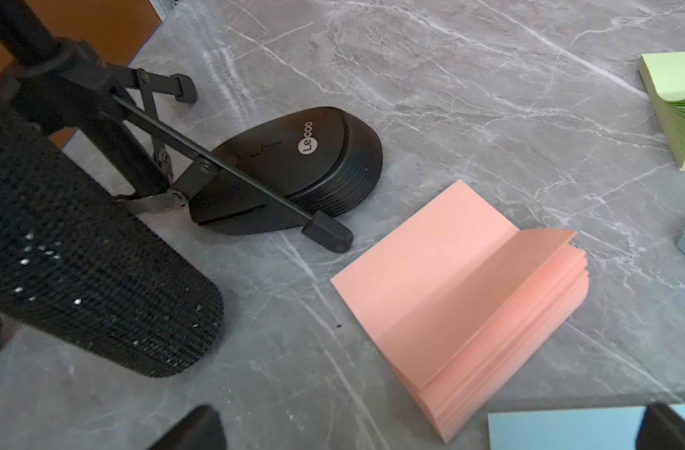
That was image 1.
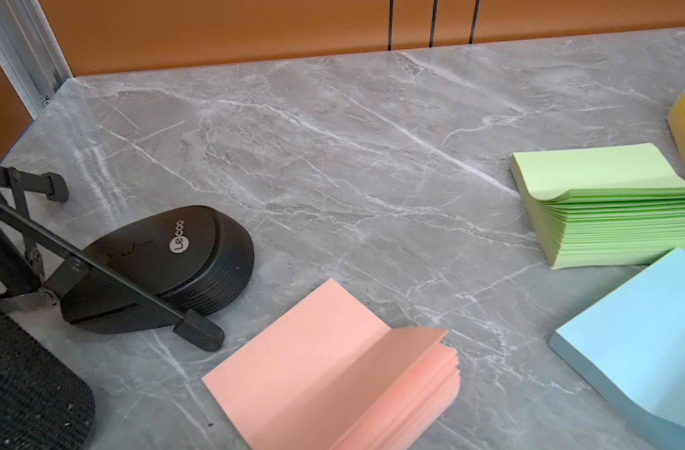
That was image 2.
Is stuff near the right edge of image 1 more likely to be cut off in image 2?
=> no
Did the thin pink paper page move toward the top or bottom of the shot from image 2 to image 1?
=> top
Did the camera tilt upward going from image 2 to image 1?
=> no
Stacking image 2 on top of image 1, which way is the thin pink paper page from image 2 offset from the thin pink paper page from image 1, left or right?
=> left
